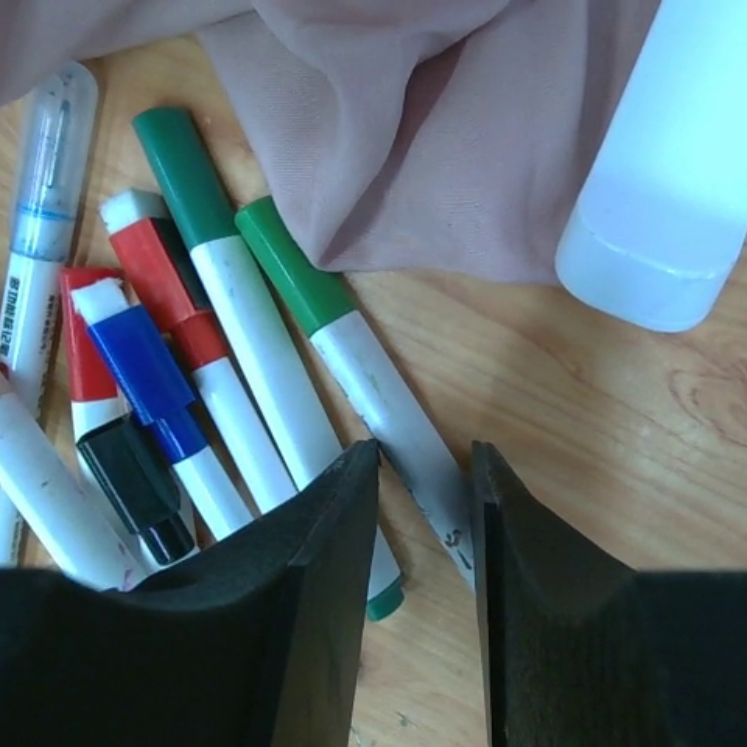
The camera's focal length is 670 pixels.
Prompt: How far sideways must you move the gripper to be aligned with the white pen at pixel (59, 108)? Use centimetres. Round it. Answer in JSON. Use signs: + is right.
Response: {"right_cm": -8}

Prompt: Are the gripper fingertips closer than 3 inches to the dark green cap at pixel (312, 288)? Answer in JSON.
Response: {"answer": true}

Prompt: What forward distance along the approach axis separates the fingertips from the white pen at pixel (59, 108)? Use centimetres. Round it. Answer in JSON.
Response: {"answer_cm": 6}

